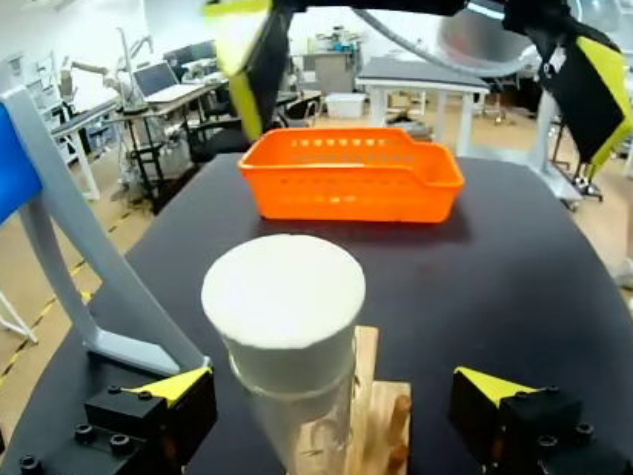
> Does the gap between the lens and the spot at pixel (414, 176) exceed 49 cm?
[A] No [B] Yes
[A] No
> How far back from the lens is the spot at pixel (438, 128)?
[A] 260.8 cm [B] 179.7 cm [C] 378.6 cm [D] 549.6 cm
[A] 260.8 cm
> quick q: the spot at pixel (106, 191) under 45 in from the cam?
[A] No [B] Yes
[A] No
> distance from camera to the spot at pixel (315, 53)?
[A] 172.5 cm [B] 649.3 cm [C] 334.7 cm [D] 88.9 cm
[C] 334.7 cm
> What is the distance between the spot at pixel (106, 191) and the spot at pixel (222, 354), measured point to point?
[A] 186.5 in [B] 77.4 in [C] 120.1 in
[C] 120.1 in
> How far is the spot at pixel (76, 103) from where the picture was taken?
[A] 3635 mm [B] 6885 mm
[A] 3635 mm
